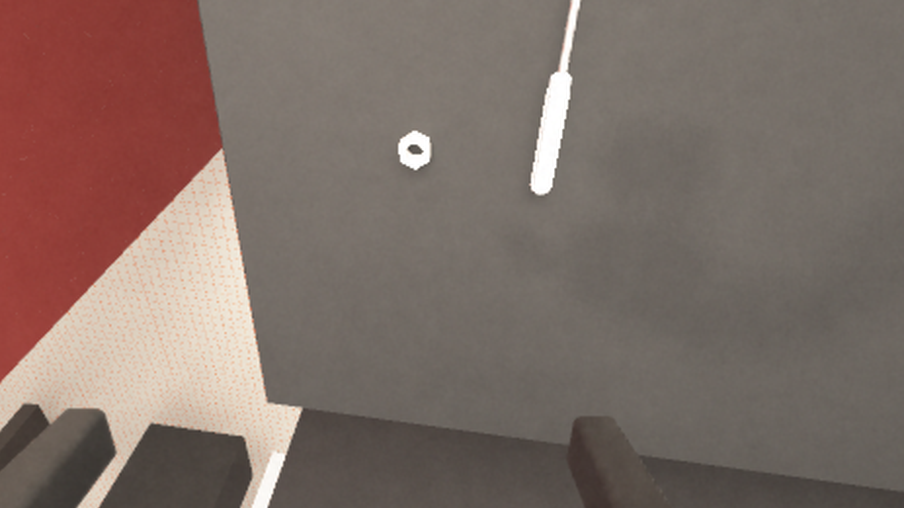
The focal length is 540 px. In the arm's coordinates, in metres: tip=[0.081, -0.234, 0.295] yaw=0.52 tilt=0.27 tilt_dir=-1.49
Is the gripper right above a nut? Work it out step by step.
Nut: pixel (409, 157)
Spot straight below the gripper: (455, 10)
Gap right in the image ≈ -0.025 m
Gap up in the image ≈ -0.086 m
Image right, in the arm's axes = (cos(yaw), sin(yaw)) = (cos(0.52), sin(0.52)) = (0.868, 0.497)
Image up, in the arm's axes = (-sin(yaw), cos(yaw)) = (-0.497, 0.868)
Move = gap right × image right + gap up × image up = -0.025 × (0.868, 0.497) + (-0.086) × (-0.497, 0.868) = (0.021, -0.087) m
New position = tip + move = (0.081, -0.234) + (0.021, -0.087) = (0.102, -0.321) m
Length of the move = √(0.021² + (-0.087)²) = 0.089 m
Lined up (within 0.02 m)? 0.089 ≥ 0.02, so no
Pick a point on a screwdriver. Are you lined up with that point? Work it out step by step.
Screwdriver: pixel (561, 77)
Spot straight below the gripper: (455, 10)
Gap right in the image ≈ 0.063 m
Gap up in the image ≈ -0.030 m
Image right, in the arm's axes = (cos(yaw), sin(yaw)) = (cos(0.52), sin(0.52)) = (0.868, 0.497)
Image up, in the arm's axes = (-sin(yaw), cos(yaw)) = (-0.497, 0.868)
Move = gap right × image right + gap up × image up = 0.063 × (0.868, 0.497) + (-0.030) × (-0.497, 0.868) = (0.070, 0.005) m
New position = tip + move = (0.081, -0.234) + (0.070, 0.005) = (0.151, -0.229) m
Length of the move = √(0.070² + 0.005²) = 0.070 m
Lined up (within 0.02 m)? 0.070 ≥ 0.02, so no
